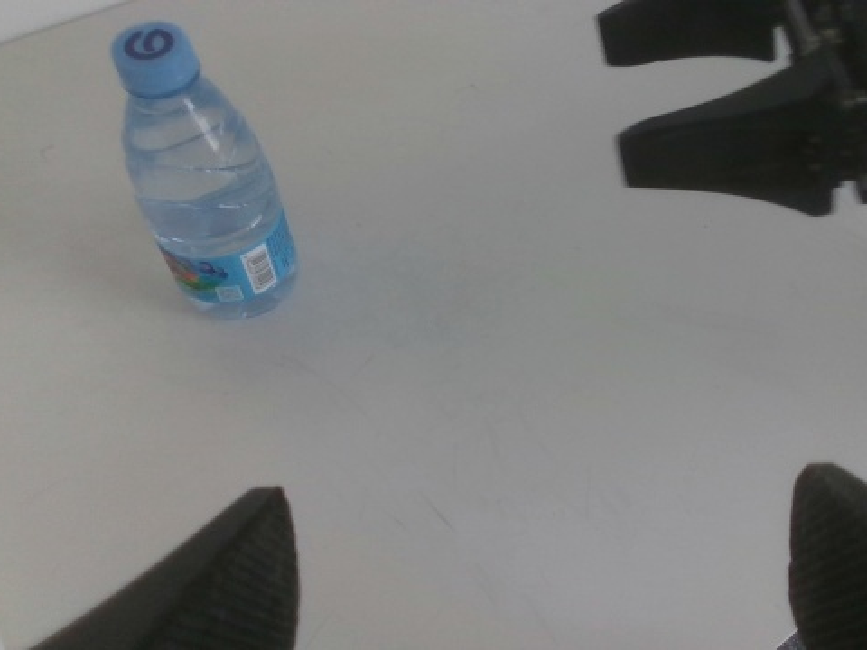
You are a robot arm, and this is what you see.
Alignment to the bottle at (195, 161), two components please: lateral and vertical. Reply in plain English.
Needs 146 mm to the left and 5 mm up to point at the bottle at (195, 161).
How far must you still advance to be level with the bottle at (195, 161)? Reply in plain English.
That'd be 261 mm.
